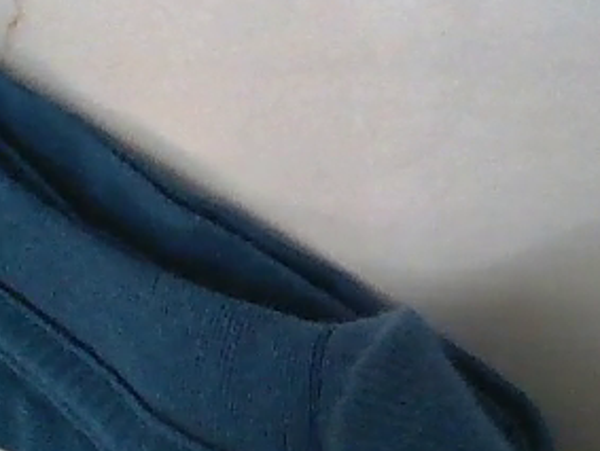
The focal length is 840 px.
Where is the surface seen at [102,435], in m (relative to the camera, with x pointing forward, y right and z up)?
(0.112, -0.026, -0.028)

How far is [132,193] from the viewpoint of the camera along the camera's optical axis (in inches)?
4.81

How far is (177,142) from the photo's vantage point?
0.410 feet

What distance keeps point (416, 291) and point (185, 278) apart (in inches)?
1.24

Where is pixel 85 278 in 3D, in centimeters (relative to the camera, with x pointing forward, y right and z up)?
(11.9, -2.9, -0.7)

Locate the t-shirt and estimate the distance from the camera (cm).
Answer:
[47,318], 12.1 cm

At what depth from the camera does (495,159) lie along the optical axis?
0.090m

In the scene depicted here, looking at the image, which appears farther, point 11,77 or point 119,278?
point 11,77

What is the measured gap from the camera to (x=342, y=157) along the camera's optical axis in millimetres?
105

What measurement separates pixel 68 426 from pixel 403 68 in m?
0.068

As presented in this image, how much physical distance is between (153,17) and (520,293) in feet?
0.218

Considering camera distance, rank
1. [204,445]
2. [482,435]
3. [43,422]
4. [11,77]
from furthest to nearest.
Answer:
[11,77] → [43,422] → [204,445] → [482,435]

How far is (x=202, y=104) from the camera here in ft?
0.393

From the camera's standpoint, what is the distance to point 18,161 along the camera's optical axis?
0.133 metres

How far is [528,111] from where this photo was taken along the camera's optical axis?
0.283ft

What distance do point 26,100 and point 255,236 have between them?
1.89 inches

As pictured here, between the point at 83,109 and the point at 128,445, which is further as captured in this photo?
the point at 83,109

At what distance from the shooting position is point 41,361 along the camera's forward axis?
120mm
